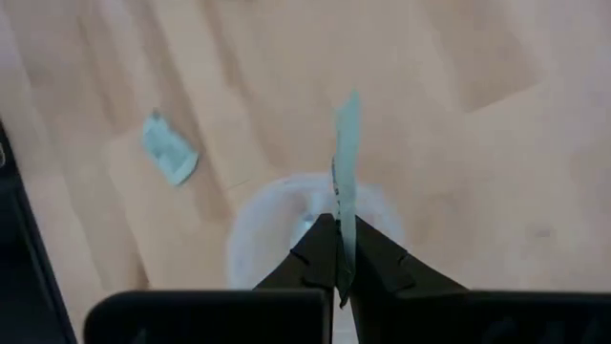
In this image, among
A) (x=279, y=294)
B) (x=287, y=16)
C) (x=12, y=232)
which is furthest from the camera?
(x=12, y=232)

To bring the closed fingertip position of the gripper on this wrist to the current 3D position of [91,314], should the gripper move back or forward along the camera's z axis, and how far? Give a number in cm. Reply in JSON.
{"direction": "back", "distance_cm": 7.4}

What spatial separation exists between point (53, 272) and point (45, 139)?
12.5 cm

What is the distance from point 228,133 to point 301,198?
7.8 centimetres

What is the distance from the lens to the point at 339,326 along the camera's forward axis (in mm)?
197

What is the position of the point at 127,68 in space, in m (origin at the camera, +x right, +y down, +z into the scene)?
(-0.155, -0.091, 0.263)

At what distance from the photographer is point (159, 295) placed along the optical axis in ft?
0.113

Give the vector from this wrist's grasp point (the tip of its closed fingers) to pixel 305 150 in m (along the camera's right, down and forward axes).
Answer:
(-0.012, -0.036, 0.124)

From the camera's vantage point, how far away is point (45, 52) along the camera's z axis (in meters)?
0.280

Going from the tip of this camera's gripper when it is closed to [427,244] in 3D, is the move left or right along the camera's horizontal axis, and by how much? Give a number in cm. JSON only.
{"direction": "right", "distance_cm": 7.4}

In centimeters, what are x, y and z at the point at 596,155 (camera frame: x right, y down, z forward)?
(18.5, -1.2, 19.5)

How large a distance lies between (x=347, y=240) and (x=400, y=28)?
0.613 feet

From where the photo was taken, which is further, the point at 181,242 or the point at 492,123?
the point at 181,242

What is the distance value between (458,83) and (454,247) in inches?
4.44

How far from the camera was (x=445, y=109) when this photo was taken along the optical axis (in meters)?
0.213

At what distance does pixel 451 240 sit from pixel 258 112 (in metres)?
0.170

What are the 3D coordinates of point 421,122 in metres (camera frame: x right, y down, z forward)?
(0.080, -0.036, 0.216)

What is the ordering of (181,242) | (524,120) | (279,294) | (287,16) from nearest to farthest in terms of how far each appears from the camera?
(279,294) → (524,120) → (287,16) → (181,242)

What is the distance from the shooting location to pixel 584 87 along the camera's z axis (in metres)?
0.195

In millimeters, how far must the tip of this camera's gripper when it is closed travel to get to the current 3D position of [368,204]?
120

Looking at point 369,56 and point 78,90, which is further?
point 78,90

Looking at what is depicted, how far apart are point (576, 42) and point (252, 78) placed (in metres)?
0.220

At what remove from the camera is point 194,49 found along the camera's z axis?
0.820 ft

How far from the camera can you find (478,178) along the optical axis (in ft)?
0.686

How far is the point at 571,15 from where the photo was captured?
0.196 metres

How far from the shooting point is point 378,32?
0.220 metres

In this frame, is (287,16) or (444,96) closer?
(444,96)
